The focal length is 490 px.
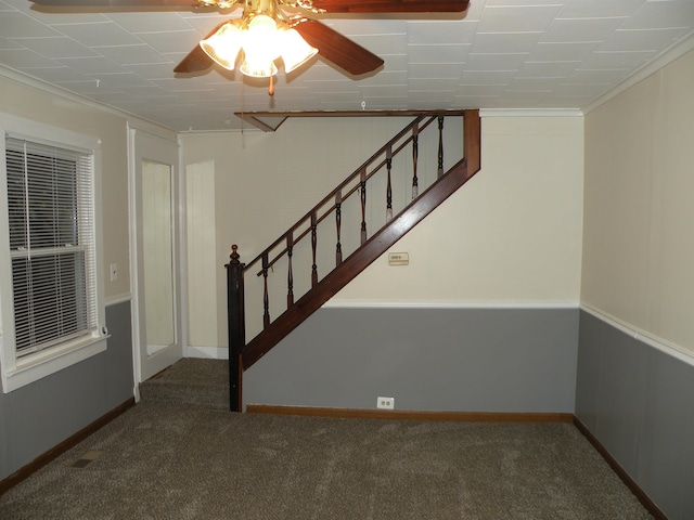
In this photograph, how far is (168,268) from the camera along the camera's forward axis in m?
4.74

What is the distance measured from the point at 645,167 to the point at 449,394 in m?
2.13

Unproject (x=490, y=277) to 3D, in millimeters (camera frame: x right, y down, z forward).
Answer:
(1122, 140, 3857)

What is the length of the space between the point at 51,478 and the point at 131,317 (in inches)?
54.5

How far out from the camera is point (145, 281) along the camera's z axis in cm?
471

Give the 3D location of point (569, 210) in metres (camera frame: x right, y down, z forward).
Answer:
(1.70, -0.38, 3.77)

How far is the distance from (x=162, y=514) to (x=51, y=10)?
2.47 m

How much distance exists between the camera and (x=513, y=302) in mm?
3846

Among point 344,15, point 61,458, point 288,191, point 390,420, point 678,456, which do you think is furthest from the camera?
point 288,191

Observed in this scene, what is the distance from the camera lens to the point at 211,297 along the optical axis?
4.91 metres

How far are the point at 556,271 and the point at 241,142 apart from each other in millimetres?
3048

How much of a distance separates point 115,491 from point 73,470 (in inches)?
16.6

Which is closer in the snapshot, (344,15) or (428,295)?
(344,15)

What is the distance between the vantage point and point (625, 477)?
294 centimetres

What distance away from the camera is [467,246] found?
3855 mm

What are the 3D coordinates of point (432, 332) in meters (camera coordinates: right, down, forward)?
(0.67, 0.57, 3.90)

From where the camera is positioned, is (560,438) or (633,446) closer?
(633,446)

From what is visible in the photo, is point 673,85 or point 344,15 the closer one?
point 344,15

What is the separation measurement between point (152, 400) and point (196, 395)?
41cm

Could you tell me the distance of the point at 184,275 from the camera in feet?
16.1

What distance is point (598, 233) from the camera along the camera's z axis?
348 centimetres

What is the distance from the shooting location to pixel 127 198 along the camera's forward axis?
3986 mm

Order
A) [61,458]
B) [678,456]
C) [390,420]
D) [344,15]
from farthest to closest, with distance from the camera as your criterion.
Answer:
[390,420]
[61,458]
[678,456]
[344,15]
